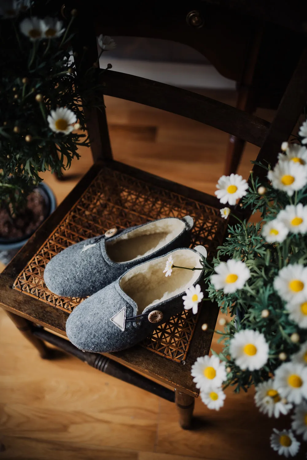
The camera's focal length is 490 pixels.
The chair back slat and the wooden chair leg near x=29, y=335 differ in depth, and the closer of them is the chair back slat.
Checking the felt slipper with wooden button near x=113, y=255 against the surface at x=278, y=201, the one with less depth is the surface at x=278, y=201.
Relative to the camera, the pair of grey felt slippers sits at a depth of 79 cm.
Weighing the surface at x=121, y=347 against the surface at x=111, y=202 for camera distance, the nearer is the surface at x=121, y=347.
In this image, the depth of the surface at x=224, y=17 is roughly 80 cm.
